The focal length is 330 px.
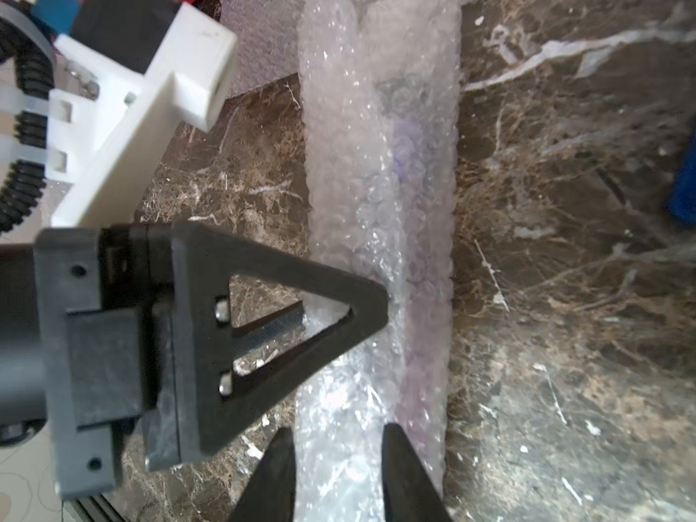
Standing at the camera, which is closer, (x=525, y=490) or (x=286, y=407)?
(x=525, y=490)

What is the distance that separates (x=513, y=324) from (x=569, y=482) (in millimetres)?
64

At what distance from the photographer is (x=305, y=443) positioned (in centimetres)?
15.2

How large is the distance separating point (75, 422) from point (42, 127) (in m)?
0.097

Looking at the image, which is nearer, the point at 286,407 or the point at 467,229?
the point at 467,229

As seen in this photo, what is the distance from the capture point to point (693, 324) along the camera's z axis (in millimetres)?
123

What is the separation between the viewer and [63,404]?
0.078 metres

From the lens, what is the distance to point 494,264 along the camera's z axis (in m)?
0.161

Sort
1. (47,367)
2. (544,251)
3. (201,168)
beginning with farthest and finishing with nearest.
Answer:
1. (201,168)
2. (544,251)
3. (47,367)

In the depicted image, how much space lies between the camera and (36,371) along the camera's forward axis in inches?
3.63

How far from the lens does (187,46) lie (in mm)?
110

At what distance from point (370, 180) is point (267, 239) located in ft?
0.479

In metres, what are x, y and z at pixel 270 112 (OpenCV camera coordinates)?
(-0.060, -0.106, 0.250)

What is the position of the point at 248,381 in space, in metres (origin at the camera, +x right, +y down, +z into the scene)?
(-0.031, 0.035, 0.103)

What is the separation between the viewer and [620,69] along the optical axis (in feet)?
0.438

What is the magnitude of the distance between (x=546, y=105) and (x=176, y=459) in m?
0.185

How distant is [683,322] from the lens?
0.125 meters

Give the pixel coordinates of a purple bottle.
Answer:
[409, 176]
